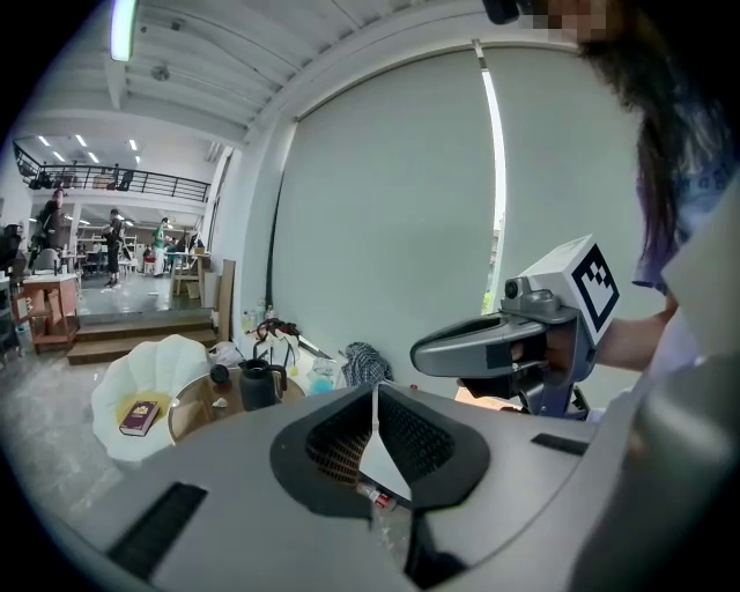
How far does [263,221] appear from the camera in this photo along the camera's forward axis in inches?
53.65

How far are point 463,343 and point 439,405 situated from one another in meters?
0.061

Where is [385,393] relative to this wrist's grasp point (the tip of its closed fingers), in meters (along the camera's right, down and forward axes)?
(-0.001, 0.003, -0.016)

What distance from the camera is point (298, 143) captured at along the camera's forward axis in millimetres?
1223

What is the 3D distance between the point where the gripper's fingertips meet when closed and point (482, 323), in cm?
11.9

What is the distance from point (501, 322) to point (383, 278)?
0.650m

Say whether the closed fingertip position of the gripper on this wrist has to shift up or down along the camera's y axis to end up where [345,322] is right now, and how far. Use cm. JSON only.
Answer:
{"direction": "down", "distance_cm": 8.2}

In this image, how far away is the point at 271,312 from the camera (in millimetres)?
1371

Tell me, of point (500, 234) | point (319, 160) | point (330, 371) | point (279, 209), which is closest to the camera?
point (500, 234)

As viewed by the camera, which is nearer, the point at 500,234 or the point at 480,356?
the point at 480,356

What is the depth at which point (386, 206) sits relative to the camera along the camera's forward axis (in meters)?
0.748

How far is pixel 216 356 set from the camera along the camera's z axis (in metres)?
1.039

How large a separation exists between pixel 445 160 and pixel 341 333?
0.976m

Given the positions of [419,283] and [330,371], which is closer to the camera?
[419,283]

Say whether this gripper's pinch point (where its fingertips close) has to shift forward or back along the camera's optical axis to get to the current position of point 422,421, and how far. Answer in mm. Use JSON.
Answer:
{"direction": "back", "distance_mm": 42}

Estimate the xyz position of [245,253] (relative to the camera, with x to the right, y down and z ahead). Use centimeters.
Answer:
(-110.9, -37.9, 130.9)

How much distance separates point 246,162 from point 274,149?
2.110 feet

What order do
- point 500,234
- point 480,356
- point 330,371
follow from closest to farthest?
1. point 480,356
2. point 500,234
3. point 330,371

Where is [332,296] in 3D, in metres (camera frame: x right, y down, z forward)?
(-0.231, -0.003, 0.985)

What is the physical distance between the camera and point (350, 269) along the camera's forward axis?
89.0 centimetres

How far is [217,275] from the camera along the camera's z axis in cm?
192.3

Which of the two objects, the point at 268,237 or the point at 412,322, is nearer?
the point at 412,322

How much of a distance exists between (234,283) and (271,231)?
0.655 metres

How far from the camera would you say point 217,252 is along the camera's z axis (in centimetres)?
208.7

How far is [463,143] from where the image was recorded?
530 mm

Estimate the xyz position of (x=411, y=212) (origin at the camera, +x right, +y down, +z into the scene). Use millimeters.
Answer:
(161, -357, 682)

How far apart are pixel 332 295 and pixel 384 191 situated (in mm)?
615
